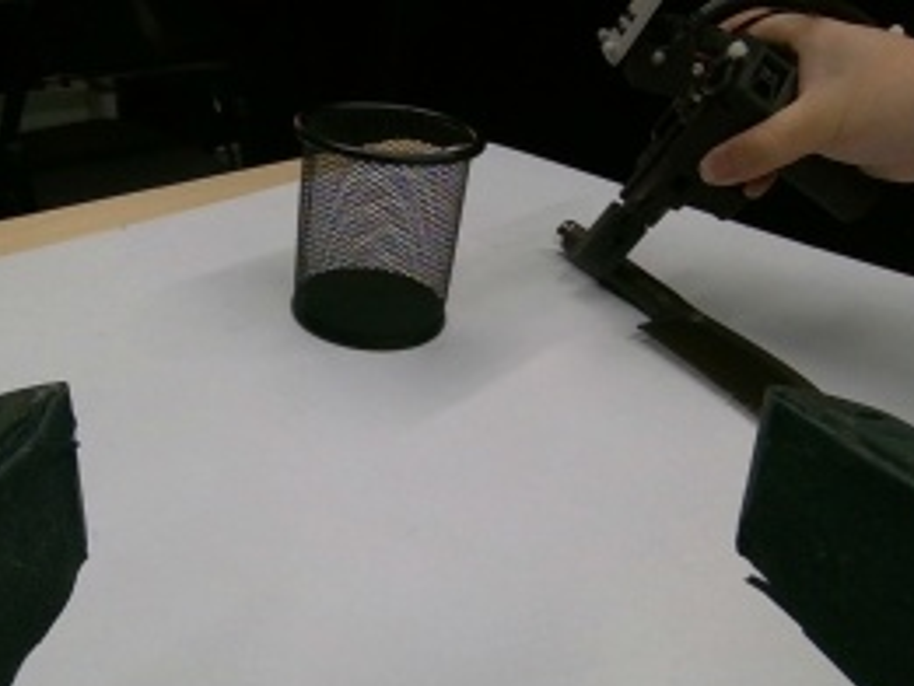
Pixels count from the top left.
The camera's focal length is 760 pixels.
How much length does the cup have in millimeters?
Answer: The longest side of the cup is approximately 125 mm.
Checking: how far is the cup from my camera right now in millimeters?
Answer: The image puts the cup at a depth of 351 mm.
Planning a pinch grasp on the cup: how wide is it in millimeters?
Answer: The real-world width of the cup is close to 75 mm.
